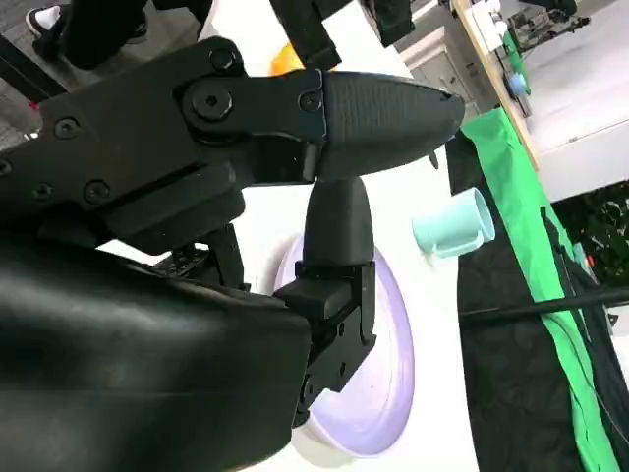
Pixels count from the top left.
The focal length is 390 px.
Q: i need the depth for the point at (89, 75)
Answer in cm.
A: 89.2 centimeters
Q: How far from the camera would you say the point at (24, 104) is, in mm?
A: 760 millimeters
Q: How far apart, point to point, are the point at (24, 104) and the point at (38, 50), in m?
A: 0.141 meters
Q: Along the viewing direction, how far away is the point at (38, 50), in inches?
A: 31.9 inches
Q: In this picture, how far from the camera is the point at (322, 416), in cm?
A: 24.8 centimeters
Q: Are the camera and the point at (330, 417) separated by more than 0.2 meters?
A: yes
